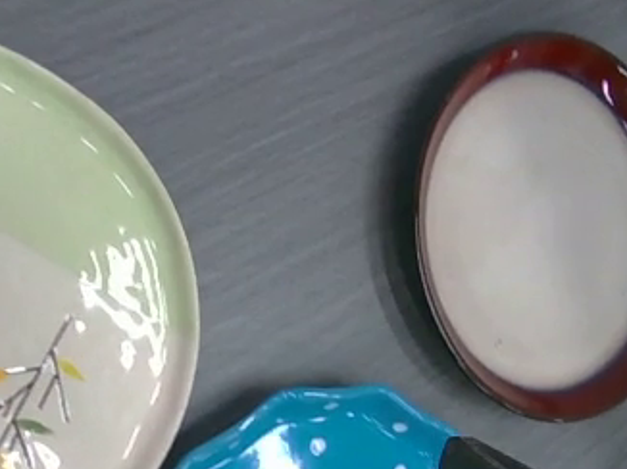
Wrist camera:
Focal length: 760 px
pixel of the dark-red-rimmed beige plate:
(552, 220)
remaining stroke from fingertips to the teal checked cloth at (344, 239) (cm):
not in frame
